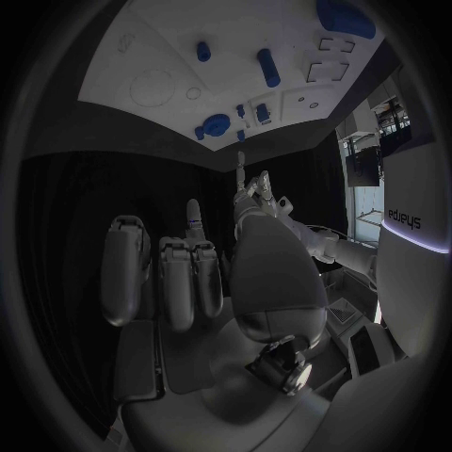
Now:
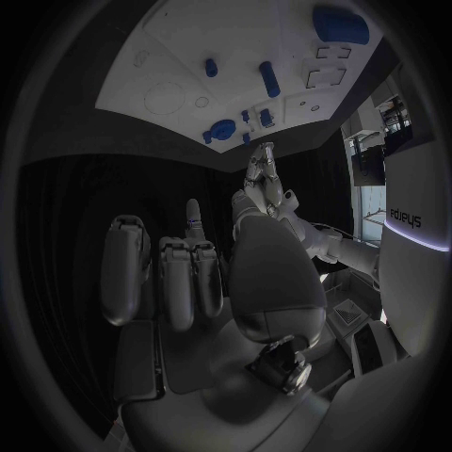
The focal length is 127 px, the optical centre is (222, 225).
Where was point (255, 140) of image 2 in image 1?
[250, 138]
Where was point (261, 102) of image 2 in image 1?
[258, 96]
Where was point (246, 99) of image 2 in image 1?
[241, 92]
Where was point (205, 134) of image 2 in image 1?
[197, 129]
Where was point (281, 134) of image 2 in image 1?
[276, 132]
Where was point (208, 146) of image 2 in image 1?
[201, 143]
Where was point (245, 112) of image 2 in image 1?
[240, 106]
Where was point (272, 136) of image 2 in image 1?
[267, 134]
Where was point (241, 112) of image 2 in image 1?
[236, 106]
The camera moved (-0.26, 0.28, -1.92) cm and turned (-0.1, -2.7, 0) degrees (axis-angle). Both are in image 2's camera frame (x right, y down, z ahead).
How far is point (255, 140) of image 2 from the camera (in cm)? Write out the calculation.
Same point in image 1: (250, 138)
Lens distortion: too large to triangulate
Depth by eye ≈ 39.0 cm
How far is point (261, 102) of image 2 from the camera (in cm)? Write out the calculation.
Same point in image 1: (258, 96)
Lens distortion: too large to triangulate
Depth by eye ≈ 19.9 cm
